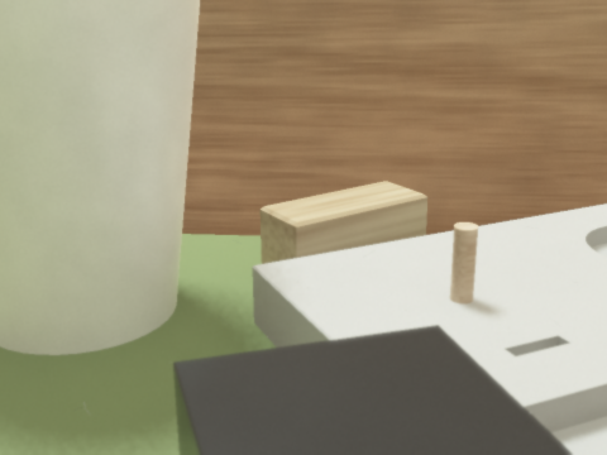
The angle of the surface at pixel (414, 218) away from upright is 0°.
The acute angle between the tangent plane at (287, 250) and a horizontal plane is 90°.
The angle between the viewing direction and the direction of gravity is 71°.
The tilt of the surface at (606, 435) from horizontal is 0°.
